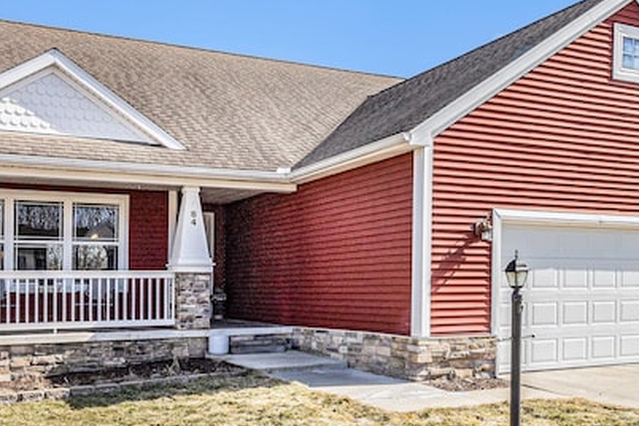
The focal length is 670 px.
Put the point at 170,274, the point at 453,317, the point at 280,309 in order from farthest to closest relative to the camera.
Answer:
the point at 280,309 → the point at 170,274 → the point at 453,317

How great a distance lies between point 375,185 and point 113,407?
4836 millimetres

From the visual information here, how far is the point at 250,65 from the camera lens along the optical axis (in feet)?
55.6

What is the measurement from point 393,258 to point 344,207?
1.63m

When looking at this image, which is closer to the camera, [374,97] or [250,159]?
[250,159]

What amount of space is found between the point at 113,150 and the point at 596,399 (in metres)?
7.84

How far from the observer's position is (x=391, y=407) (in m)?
7.16

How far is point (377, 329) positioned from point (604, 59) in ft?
17.7

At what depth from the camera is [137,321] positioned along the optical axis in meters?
10.8

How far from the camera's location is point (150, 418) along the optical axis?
6.79 m

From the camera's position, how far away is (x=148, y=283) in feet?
37.8

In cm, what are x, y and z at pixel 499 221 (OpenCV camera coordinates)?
(252, 13, 936)

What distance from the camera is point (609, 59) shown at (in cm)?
1044

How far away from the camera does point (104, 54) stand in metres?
14.7

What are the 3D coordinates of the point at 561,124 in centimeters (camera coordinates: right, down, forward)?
(357, -129, 998)

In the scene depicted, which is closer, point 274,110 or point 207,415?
point 207,415

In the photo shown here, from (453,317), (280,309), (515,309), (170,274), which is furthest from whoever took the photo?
(280,309)

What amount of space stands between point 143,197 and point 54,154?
8.56 feet

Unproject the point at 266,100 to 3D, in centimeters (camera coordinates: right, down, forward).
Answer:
(-118, -246, 1480)

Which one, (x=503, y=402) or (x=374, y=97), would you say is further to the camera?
(x=374, y=97)

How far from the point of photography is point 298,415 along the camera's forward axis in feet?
22.5

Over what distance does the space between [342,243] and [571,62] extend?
14.4 ft

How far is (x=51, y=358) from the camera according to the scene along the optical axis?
9707 mm
